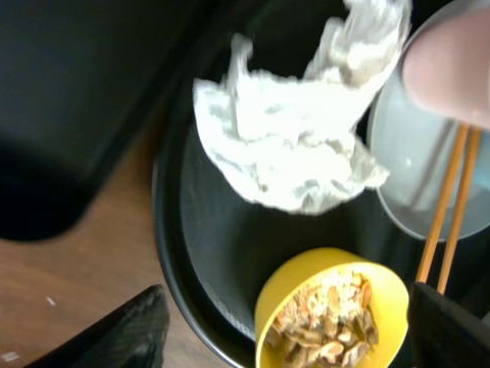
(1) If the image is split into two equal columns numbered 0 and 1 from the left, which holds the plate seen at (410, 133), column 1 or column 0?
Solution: column 1
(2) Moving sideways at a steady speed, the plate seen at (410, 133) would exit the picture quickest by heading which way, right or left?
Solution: right
